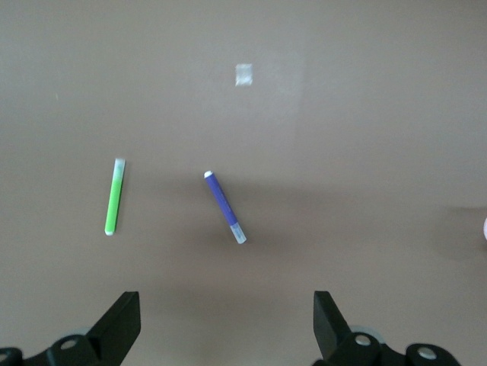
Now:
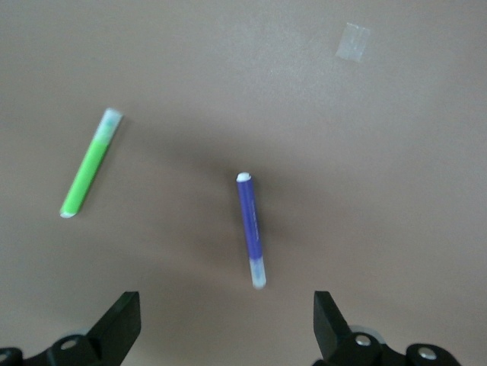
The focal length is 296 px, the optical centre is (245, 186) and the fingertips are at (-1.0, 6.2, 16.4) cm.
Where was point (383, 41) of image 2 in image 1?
[260, 68]
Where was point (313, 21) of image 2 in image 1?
[217, 71]
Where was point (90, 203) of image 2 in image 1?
[121, 222]
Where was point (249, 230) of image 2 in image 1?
[222, 206]
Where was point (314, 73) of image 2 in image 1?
[228, 99]
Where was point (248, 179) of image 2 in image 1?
[211, 174]
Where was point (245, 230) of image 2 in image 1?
[220, 207]
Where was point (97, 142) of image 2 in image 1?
[115, 181]
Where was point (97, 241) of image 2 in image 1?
[133, 246]
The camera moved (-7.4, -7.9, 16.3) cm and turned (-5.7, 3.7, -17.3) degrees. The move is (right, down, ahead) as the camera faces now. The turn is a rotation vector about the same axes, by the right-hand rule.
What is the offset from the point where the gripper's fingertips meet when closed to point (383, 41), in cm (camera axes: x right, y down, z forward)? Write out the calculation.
Match in image 1: (260, 68)
Lens distortion: small
With the camera's turn undone = (260, 68) rotated by (5.7, -3.7, 17.3) degrees = (282, 41)
Parallax in x = 282 - 383 = -101 px
Pixels from centre = 282 - 245 = 37 px
Depth = (focal length * move right - pixels from centre * move ahead) / parallax = (296 * (-7.4) - 37 * 16.3) / (-101) = (-2190.4 - 603.1) / (-101) = -2793.5 / (-101) = 27.7 cm
Right of the camera: about 13.0 cm
Down from the camera: about -13.6 cm
Offset = (right, down, depth) - fingertips = (13.0, -13.6, 27.7) - (-1.0, 6.2, 16.4) = (14.0, -19.8, 11.3) cm
Between the fingers? no
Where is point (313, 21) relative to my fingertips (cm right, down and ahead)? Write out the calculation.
Match in image 1: (217, 71)
Lens distortion: small
With the camera's turn undone = (217, 71) rotated by (5.7, -3.7, 17.3) degrees = (238, 29)
Parallax in x = 238 - 313 = -75 px
Pixels from centre = 238 - 245 = -7 px
Depth = (focal length * move right - pixels from centre * move ahead) / parallax = (296 * (-7.4) - (-7) * 16.3) / (-75) = (-2190.4 - (-114.1)) / (-75) = -2076.3 / (-75) = 27.7 cm
Right of the camera = (x - centre x) * depth / focal length = (313 - 245) * 27.7 / 296 = 6.4 cm
Down from the camera = (y - centre y) * depth / focal length = (21 - 186) * 27.7 / 296 = -15.4 cm
Offset = (right, down, depth) - fingertips = (6.4, -15.4, 27.7) - (-1.0, 6.2, 16.4) = (7.4, -21.6, 11.3) cm
Between the fingers? no
